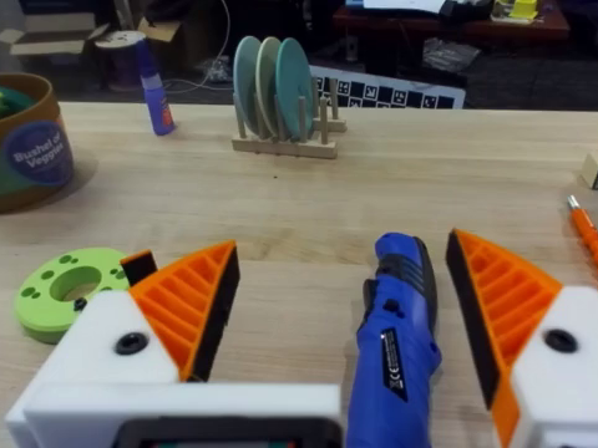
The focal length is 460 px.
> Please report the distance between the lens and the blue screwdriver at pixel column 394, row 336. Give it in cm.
29.3cm.
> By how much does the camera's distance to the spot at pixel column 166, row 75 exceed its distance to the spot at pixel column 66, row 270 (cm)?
305.9cm.
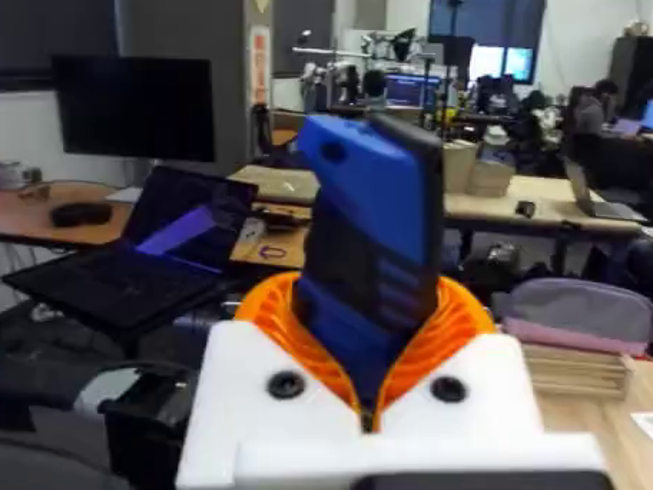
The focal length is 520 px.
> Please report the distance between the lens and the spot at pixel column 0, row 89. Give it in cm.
218.5cm.
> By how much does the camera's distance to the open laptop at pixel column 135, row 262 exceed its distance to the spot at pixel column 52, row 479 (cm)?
67.5cm.
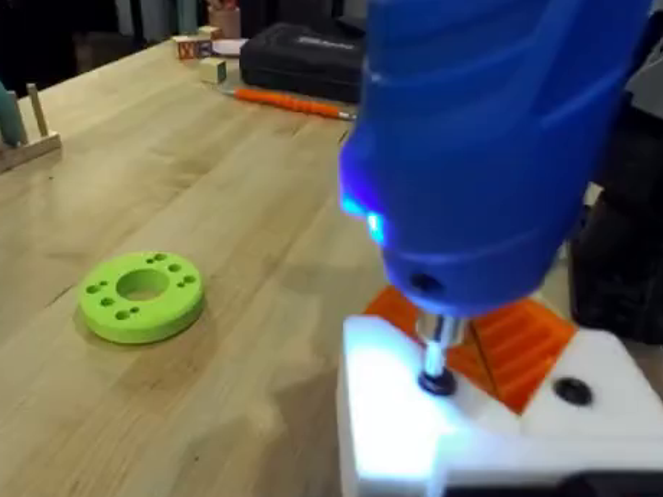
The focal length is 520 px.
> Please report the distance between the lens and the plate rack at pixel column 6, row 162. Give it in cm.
54.4cm.
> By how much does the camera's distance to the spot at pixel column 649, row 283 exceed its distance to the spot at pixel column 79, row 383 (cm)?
7.4cm.
